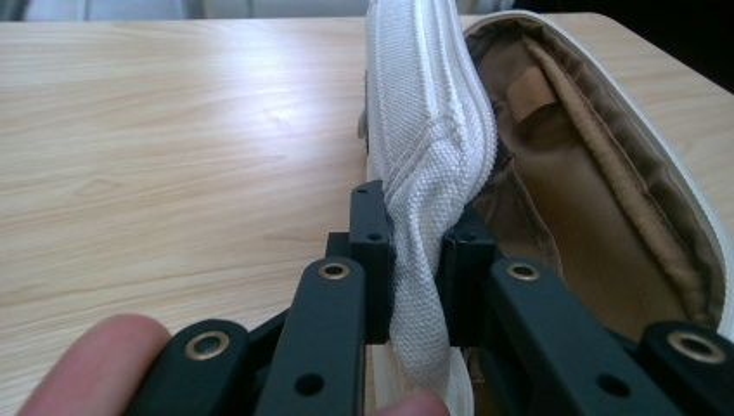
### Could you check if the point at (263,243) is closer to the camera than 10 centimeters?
No.

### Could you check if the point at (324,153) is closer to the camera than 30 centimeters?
Yes.

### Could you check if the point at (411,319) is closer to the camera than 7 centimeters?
No.

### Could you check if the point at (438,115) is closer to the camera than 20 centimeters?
Yes.

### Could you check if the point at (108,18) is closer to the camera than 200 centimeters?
Yes.

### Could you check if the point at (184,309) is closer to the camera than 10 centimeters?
No.

